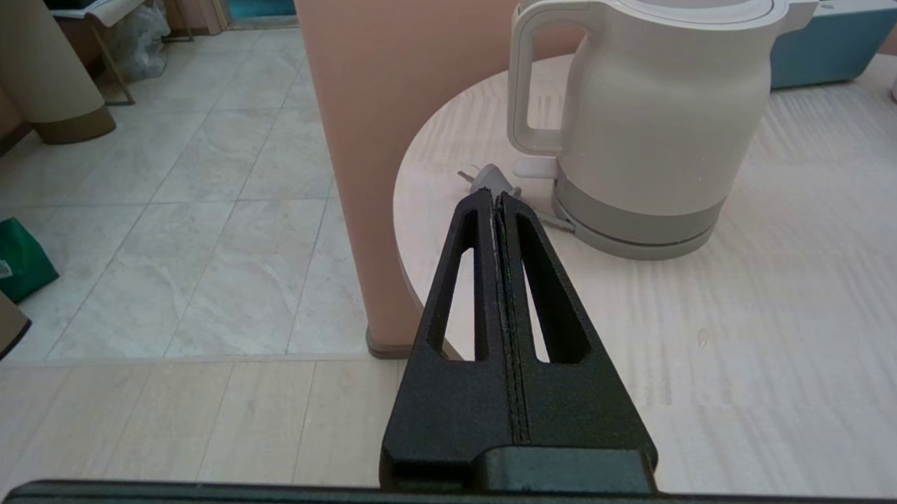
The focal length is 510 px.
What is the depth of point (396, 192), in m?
0.477
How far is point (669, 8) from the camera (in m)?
0.322
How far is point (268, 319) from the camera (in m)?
1.300
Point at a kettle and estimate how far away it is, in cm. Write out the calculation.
Location: (650, 102)
Endpoints: (508, 80), (755, 131)
Apparent size = √((755 − 508)² + (131 − 80)²) = 252 px
Actual size ≈ 17.8 cm
Depth = focal length × actual size / apparent size = 510 × 17.8 / 252 = 36.0 cm
